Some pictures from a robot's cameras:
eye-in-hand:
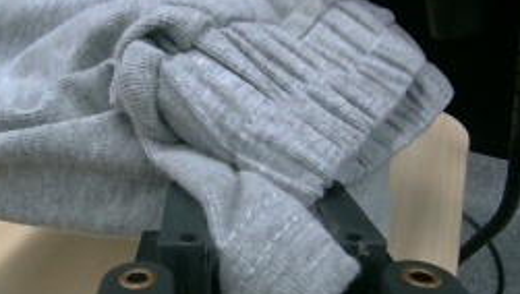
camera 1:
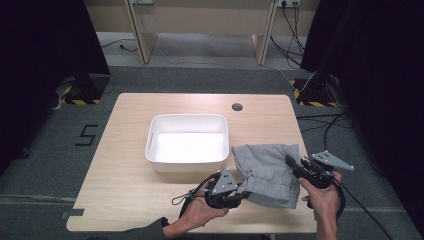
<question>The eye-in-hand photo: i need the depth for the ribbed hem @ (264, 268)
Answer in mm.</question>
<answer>78</answer>
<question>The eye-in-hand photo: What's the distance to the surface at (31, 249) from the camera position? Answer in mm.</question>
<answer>218</answer>
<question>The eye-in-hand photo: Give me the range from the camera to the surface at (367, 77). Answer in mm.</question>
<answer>121</answer>
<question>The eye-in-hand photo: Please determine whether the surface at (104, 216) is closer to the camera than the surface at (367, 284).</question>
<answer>No</answer>
